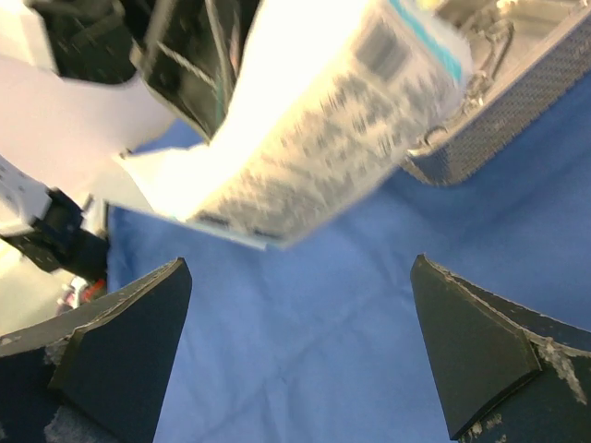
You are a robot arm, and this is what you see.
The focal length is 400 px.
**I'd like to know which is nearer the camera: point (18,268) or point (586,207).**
Point (586,207), by the look of it.

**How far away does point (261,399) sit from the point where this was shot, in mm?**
It's 344 mm away.

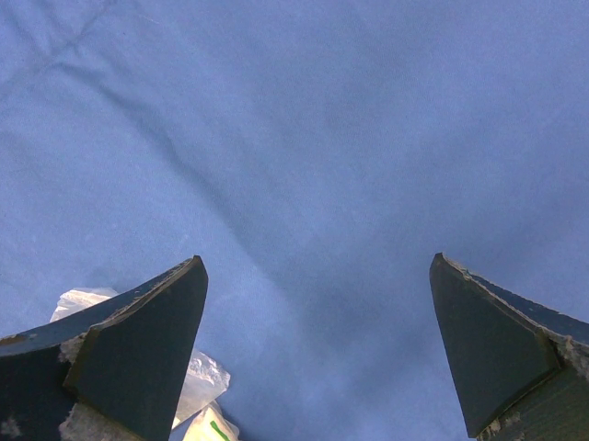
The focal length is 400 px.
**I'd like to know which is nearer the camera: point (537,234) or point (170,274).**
Point (170,274), by the look of it.

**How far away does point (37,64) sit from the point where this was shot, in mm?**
It's 223 mm away.

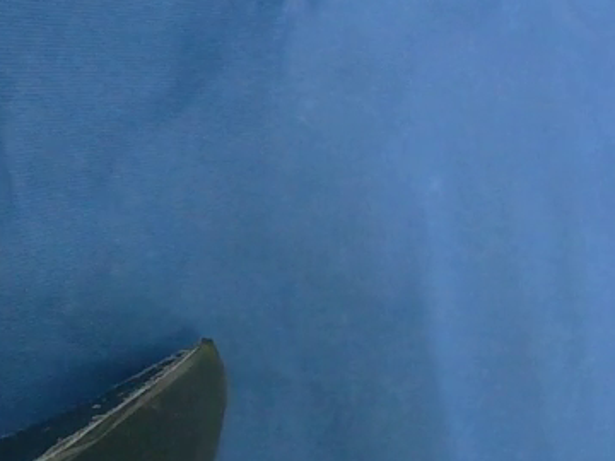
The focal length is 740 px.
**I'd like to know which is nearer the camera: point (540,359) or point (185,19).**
Point (185,19), by the look of it.

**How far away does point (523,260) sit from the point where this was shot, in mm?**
It's 231 mm away.

